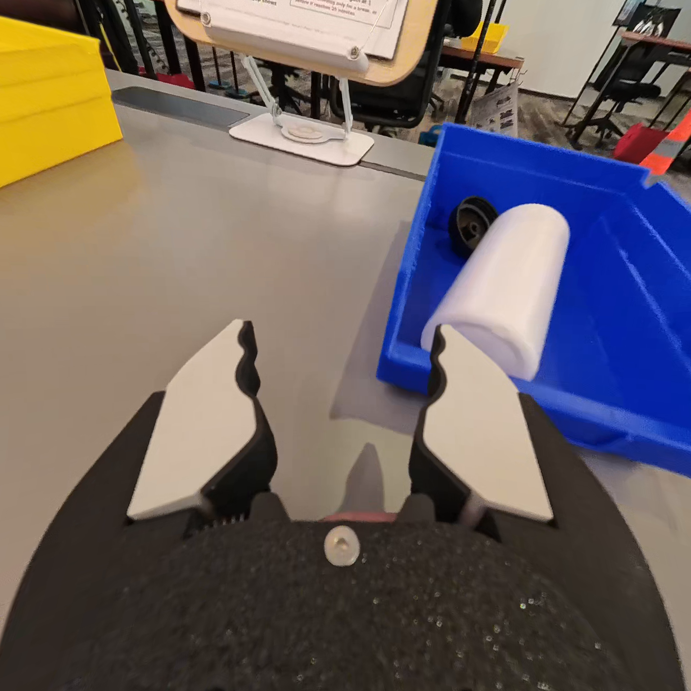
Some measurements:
**Along the viewing direction, how far away is the surface at x=456, y=93, in centimetres? A rough figure will do.**
Approx. 419 cm

**Estimate depth: the surface at x=631, y=437. (Unit: centimetres) A rough figure will do.**
Approx. 15 cm

**how far away is the surface at x=162, y=30 from the camera in this shot
(Unit: centimetres) A rough figure will do.**
Approx. 213 cm

**If I'm looking through this camera, how far away is the surface at x=217, y=585, in centimetres? A rough figure will do.**
Approx. 4 cm

